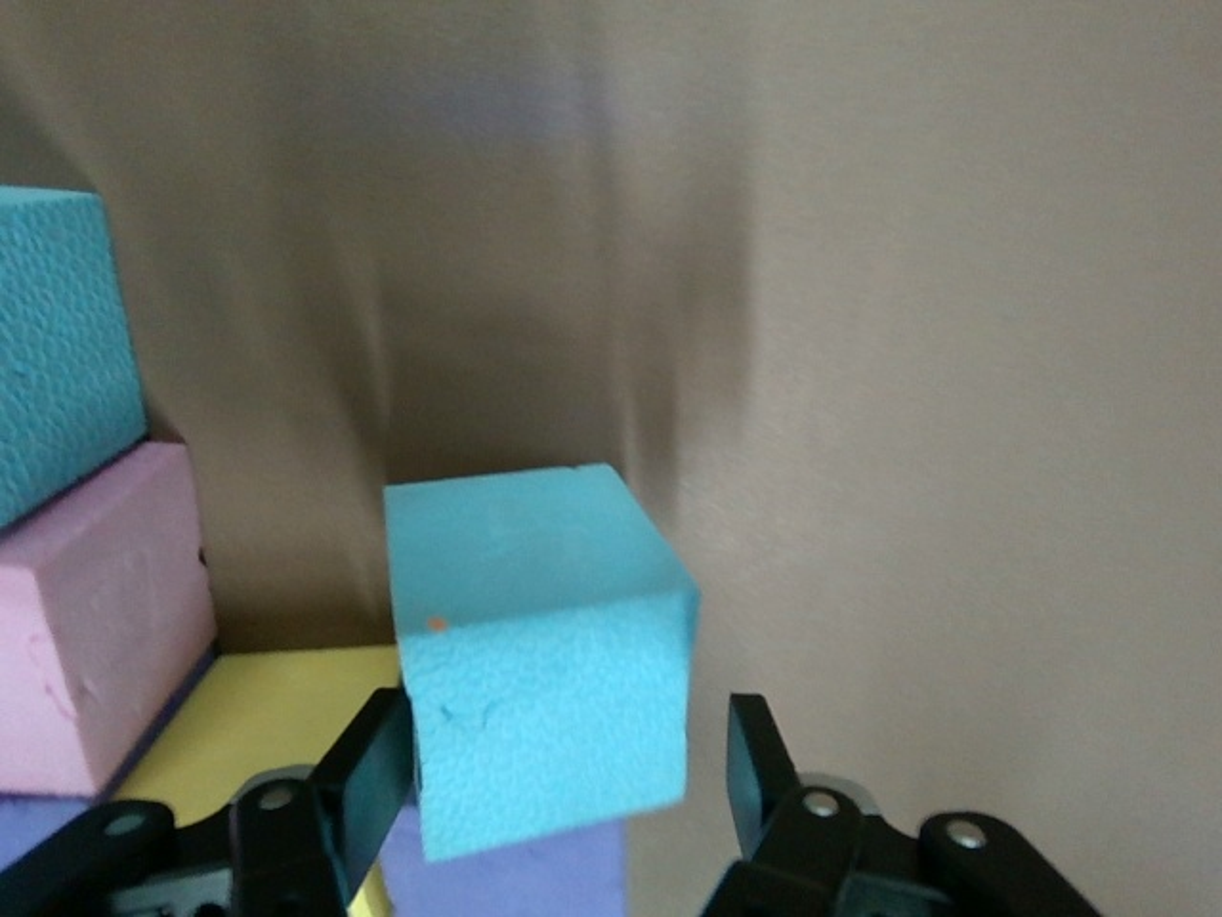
Operator: Suppose someone pokes the pink block near x=107, y=621 so it slides left in the picture; does it go away from the centre or toward the centre of the frame?
Robot: away from the centre
Operator: If the yellow block near x=264, y=711 and the purple block near x=566, y=874 exchange spots in this image, where does the purple block near x=566, y=874 sit relative to the yellow block near x=264, y=711, left or right?
Robot: left
Operator: If you cut the photo vertically between the pink block near x=107, y=621 and the purple block near x=566, y=874, would the purple block near x=566, y=874 be on the left-hand piece?
Robot: no
Operator: After a left-right flip of the image, is the light-blue block near x=545, y=602 to the right or left of the yellow block near x=264, y=711?
Robot: left
